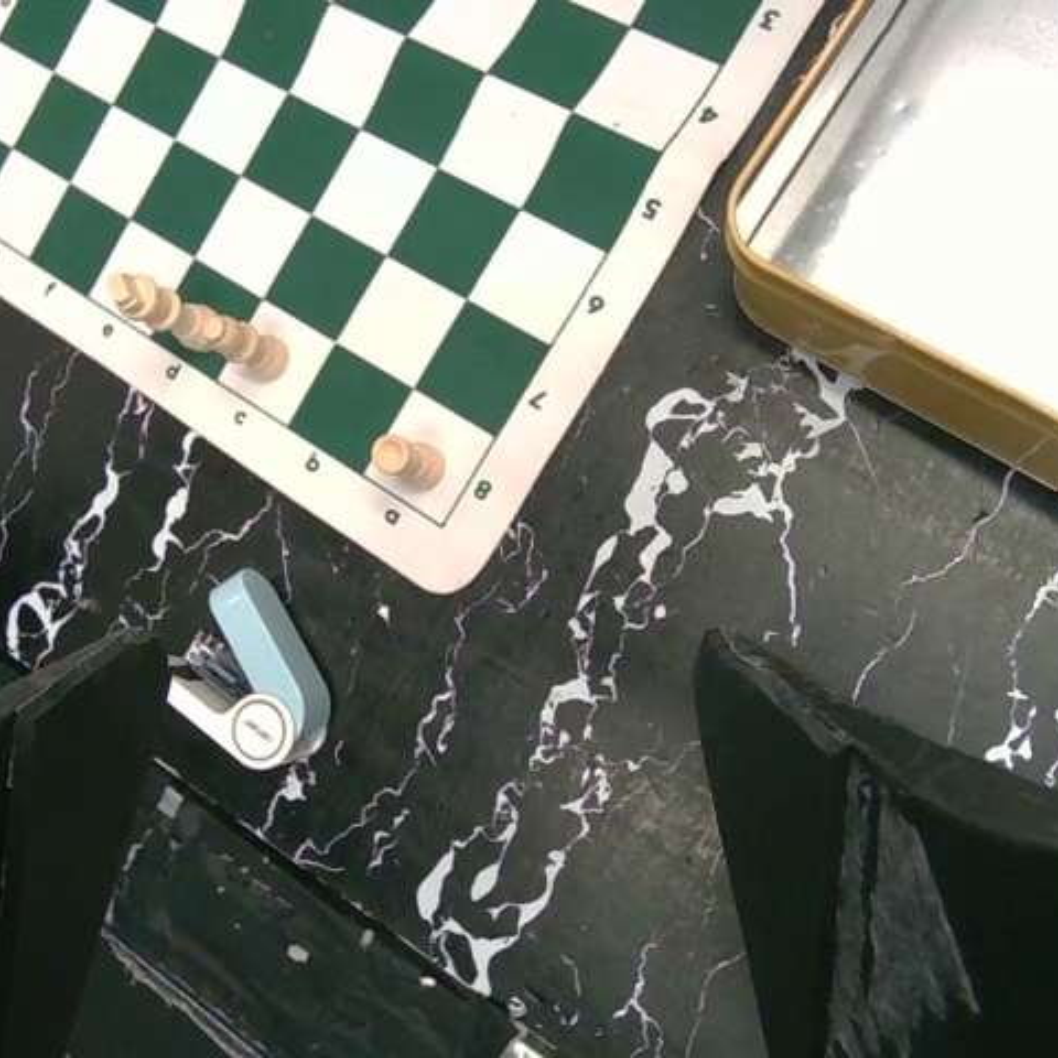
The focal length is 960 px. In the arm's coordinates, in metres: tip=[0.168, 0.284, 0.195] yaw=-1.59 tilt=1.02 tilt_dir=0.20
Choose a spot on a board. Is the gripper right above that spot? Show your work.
Board: pixel (404, 175)
Spot straight below the gripper: (625, 647)
Gap right in the picture ~ -0.075 m
Gap up in the picture ~ 0.176 m
Picture right, in the arm's axes = (cos(yaw), sin(yaw)) = (cos(-1.59), sin(-1.59)) = (-0.019, -1.000)
Picture up, in the arm's axes = (-sin(yaw), cos(yaw)) = (1.000, -0.019)
Move = gap right * picture right + gap up * picture up = -0.075 * (-0.019, -1.000) + 0.176 * (1.000, -0.019) = (0.177, 0.072) m
New position = tip + move = (0.168, 0.284) + (0.177, 0.072) = (0.345, 0.356) m
Length of the move = sqrt(0.177**2 + 0.072**2) = 0.191 m
Lined up (within 0.02 m)? 0.191 >= 0.02, so no
